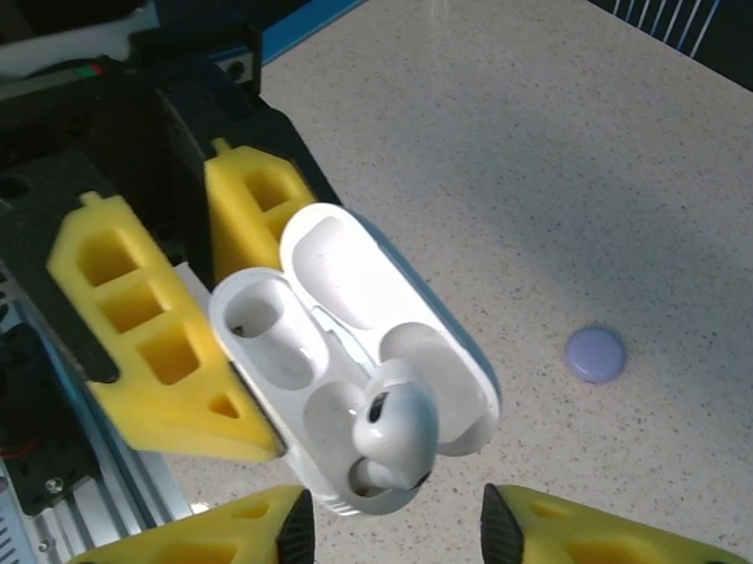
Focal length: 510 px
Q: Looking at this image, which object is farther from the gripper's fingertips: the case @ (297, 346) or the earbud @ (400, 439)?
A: case
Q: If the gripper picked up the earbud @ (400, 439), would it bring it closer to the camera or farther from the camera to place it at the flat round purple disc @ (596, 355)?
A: farther
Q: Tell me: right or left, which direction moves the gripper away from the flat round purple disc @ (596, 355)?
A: left
